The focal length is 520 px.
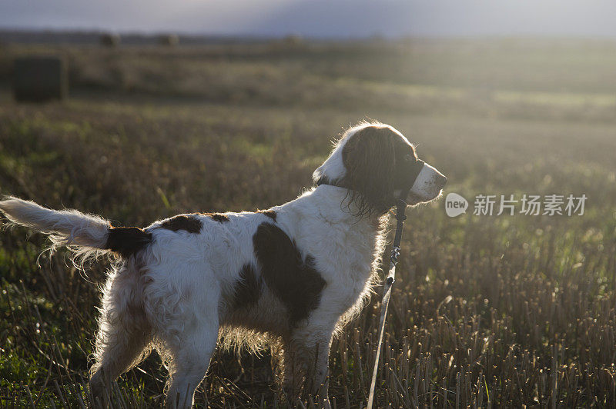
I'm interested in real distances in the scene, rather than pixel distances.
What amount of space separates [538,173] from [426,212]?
4053 millimetres

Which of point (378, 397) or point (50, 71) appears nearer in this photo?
point (378, 397)

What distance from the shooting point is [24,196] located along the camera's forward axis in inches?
258

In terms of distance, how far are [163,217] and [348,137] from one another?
2.99m

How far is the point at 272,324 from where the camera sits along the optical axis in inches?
125

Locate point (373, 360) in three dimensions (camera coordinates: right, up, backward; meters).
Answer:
(0.41, -0.99, -3.27)

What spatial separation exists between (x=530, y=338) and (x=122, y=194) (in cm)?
515

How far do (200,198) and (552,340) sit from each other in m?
4.41

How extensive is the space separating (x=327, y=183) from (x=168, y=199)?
3.86 m

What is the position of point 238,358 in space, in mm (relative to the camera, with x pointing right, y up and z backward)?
(-491, -1088, -3637)

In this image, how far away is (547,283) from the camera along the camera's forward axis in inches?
175

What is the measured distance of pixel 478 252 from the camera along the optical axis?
19.0 ft

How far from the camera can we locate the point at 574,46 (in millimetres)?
58344

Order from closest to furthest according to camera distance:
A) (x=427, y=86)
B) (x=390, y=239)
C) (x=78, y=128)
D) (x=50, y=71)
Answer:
(x=390, y=239)
(x=78, y=128)
(x=50, y=71)
(x=427, y=86)

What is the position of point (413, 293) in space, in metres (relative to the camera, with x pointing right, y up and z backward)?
(0.89, -0.75, -4.35)

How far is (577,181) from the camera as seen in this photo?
30.8ft

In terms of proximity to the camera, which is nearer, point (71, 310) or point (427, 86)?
point (71, 310)

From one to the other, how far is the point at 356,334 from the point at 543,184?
275 inches

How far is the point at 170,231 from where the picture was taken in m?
2.74

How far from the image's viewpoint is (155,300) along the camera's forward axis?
261 centimetres

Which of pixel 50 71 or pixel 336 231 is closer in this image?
pixel 336 231

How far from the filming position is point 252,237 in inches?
116

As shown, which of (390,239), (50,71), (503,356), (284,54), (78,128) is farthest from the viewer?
(284,54)
